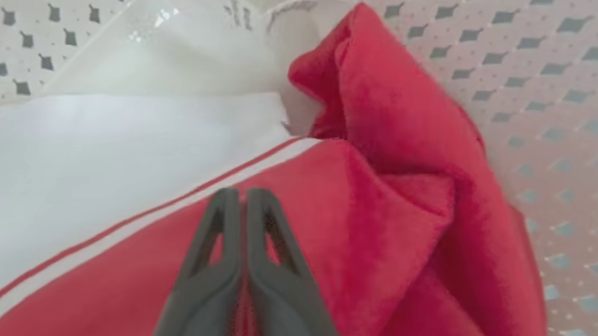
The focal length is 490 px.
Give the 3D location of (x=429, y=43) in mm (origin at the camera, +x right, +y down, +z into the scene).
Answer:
(44, -42, 168)

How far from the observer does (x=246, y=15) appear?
0.673 ft

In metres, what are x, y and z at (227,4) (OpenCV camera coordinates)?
(-0.030, -0.070, 0.204)

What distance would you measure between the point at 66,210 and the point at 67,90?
54 millimetres

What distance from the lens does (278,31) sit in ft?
0.675

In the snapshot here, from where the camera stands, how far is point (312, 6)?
7.31 inches

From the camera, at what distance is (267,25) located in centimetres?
20.5

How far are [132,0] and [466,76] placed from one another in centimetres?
13.9

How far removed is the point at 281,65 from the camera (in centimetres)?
21.8

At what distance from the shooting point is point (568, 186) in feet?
0.511

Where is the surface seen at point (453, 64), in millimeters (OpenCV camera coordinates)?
(52, -35, 168)

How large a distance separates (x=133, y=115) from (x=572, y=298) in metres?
0.180

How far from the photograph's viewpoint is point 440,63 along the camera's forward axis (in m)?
0.170

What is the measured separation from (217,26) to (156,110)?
1.85 inches

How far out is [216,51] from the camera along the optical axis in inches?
8.68

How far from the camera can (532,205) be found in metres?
0.166
